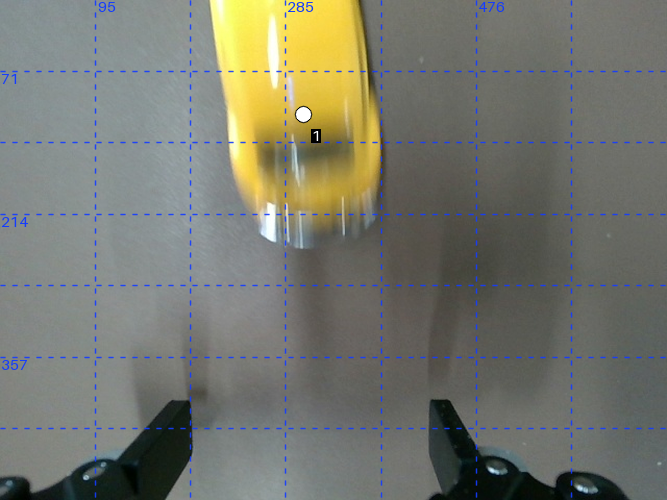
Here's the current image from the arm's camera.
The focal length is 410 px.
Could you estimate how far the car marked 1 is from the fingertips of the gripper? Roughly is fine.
The car marked 1 is located 11 centimeters from the end effector's fingertips.
